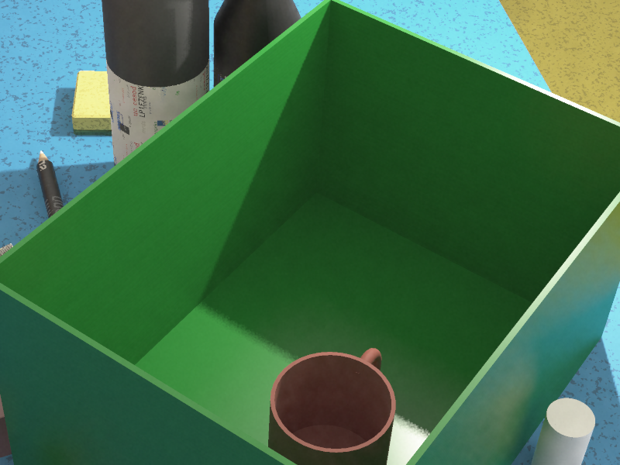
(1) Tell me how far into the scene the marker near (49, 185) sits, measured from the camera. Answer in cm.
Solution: ~116.4 centimetres
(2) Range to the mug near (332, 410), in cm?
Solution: ~98.4 centimetres
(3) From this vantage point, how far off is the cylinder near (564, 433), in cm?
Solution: ~93.1 centimetres
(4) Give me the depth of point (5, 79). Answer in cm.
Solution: ~129.6 centimetres
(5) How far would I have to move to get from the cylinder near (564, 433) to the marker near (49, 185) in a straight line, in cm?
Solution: ~52.3 centimetres
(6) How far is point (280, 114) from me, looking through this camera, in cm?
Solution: ~105.8 centimetres
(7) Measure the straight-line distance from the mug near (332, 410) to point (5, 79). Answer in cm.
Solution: ~54.1 centimetres
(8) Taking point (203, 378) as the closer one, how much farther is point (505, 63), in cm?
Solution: ~32.8 centimetres
